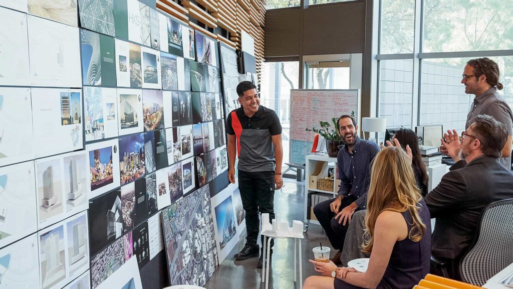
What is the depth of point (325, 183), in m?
5.543
